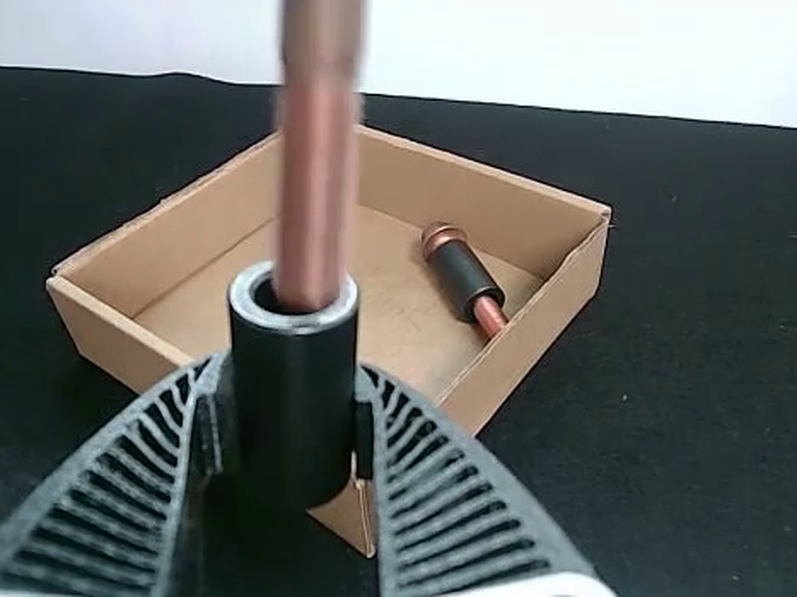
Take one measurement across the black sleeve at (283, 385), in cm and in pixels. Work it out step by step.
Real size ~ 1.8 cm
Edge pixels: (233, 384), (354, 387)
Size in pixels = sqrt((354 - 233)**2 + (387 - 384)**2) = 121 px
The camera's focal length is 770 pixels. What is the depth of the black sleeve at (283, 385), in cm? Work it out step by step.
Depth = focal length * real size / size in pixels = 770 * 1.8 / 121 = 11.5 cm
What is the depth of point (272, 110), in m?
0.498
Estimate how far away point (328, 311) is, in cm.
10.9
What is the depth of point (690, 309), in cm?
34.8
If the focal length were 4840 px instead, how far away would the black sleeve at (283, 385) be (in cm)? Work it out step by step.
Depth = focal length * real size / size in pixels = 4840 * 1.8 / 121 = 72.0 cm
